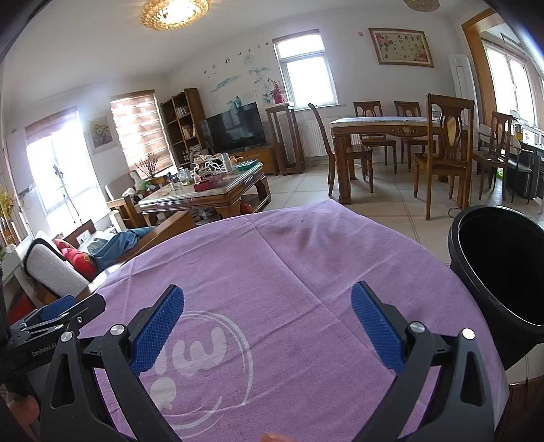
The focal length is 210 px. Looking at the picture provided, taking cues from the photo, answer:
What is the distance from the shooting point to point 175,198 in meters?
1.92

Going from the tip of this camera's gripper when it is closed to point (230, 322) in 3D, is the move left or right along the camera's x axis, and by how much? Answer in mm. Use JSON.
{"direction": "left", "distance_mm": 41}

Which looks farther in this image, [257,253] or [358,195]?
[358,195]

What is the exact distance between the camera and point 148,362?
0.213 ft

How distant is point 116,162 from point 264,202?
2882 millimetres

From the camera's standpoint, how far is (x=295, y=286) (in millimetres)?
239

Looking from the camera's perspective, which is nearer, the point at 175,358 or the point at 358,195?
the point at 175,358

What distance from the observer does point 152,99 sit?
3363 mm

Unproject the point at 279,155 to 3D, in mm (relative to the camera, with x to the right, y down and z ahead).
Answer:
(206, -1157, 3149)

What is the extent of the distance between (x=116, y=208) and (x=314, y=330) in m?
3.48

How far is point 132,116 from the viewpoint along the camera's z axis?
3.04 m

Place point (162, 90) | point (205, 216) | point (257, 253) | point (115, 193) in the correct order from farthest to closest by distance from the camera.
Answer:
point (162, 90)
point (115, 193)
point (205, 216)
point (257, 253)

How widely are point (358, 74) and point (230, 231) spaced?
341.1 centimetres

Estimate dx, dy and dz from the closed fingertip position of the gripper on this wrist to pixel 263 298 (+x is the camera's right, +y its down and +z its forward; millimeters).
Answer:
(-5, 43, 104)

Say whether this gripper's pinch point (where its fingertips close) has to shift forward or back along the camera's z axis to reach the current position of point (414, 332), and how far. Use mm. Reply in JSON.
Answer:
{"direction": "back", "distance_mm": 71}

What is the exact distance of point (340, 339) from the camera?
164mm

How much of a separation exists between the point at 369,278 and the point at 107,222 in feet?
12.43

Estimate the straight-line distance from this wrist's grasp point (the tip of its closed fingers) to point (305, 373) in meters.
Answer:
0.09

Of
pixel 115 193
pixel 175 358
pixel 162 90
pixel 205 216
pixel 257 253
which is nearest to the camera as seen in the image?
pixel 175 358

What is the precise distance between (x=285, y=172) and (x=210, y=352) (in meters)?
3.19

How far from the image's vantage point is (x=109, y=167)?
9.144 ft

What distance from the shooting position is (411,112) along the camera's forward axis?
2.25 m

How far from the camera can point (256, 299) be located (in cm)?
23.4

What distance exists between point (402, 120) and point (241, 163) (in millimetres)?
1681

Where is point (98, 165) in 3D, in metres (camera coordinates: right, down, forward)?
(-2.845, -1.086, 2.590)

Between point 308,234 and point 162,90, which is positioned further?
point 162,90

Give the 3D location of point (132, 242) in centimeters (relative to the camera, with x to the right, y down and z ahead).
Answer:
(-58.6, 5.5, 78.2)
